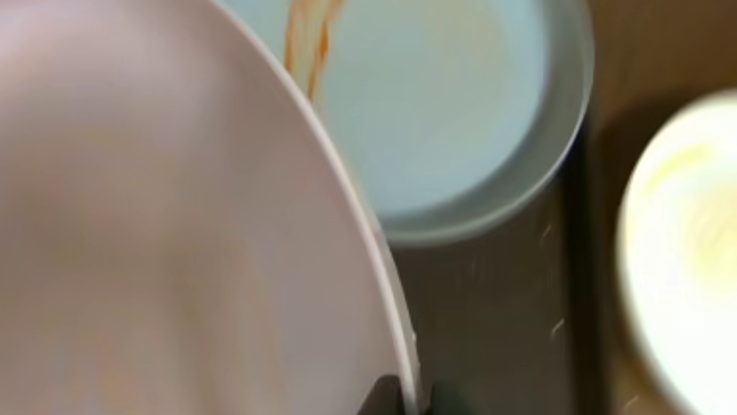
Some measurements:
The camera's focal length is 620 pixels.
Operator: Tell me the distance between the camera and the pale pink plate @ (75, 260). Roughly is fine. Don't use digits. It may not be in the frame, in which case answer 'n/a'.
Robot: one hundred thirty-six millimetres
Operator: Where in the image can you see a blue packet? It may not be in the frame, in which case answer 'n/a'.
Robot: n/a
